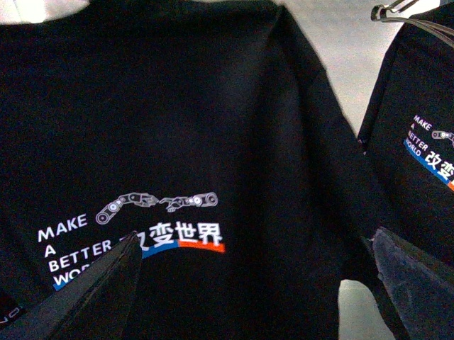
How big is the sideways gap from the hand to the printed chest at (169, 234), and which way?
a: left: 7.3 cm
b: right: 7.3 cm
Answer:
a
gripper pushed 20 cm where it points... still short of the printed chest at (169, 234)?
a: No
b: Yes
Answer:
a
